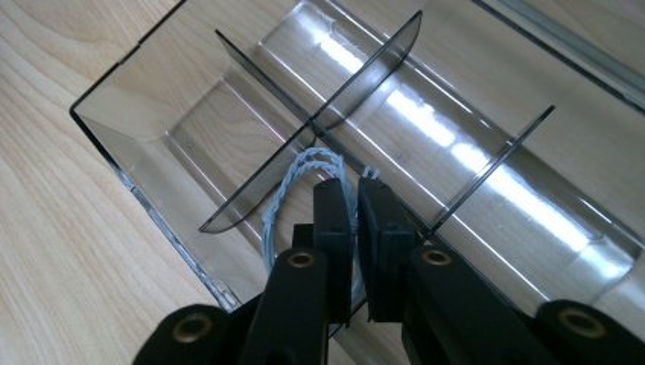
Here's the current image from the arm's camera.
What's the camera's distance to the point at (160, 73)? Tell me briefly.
The camera is separated from the point at (160, 73) by 13.7 cm.
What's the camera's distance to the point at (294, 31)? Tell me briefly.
The camera is separated from the point at (294, 31) by 16.1 cm.
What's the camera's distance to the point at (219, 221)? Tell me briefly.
The camera is separated from the point at (219, 221) by 13.2 cm.
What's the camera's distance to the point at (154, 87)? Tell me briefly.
The camera is separated from the point at (154, 87) by 14.0 cm.
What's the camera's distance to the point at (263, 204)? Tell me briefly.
The camera is separated from the point at (263, 204) by 14.7 cm.
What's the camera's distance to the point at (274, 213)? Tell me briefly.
The camera is separated from the point at (274, 213) by 14.5 cm.
